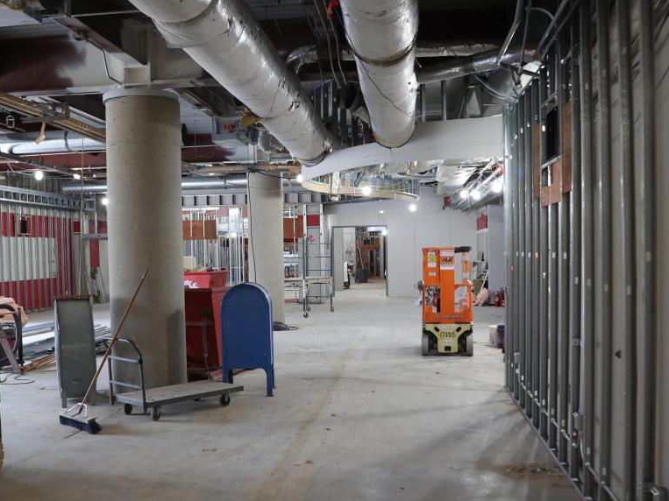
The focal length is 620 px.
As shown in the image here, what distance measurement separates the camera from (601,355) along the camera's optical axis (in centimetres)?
407

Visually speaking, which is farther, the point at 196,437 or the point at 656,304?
the point at 196,437

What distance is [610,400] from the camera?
4.01 metres

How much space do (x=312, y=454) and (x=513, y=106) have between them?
4286mm

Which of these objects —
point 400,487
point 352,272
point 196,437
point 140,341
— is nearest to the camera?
point 400,487

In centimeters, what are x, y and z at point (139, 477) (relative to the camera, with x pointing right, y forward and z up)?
(-155, 494, -180)

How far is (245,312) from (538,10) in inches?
181

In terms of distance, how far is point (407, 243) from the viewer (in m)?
20.9

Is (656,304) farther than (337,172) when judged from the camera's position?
No

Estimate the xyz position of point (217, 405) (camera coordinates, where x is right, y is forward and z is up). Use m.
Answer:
(-1.34, 7.13, -1.76)

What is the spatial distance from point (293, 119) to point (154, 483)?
3.77 m

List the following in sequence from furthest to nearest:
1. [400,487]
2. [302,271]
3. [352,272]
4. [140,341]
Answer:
[352,272]
[302,271]
[140,341]
[400,487]

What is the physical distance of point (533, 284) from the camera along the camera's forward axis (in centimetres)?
626

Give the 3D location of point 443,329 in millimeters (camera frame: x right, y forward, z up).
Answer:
(1712, 10014, -1251)

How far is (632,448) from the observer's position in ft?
11.8

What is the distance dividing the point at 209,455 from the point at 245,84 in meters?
3.22

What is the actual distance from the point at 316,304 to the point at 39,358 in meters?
9.71

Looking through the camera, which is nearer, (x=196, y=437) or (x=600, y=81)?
(x=600, y=81)

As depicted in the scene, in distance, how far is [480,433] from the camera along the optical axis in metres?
6.02

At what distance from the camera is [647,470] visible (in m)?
3.39

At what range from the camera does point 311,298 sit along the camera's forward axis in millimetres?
19173

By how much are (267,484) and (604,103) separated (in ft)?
11.7

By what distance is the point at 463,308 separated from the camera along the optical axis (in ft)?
33.0
